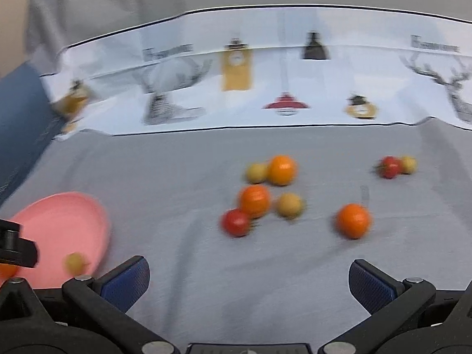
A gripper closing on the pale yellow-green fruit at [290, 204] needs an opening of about 1.2 inches.
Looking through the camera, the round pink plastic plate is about 14.1 inches away.
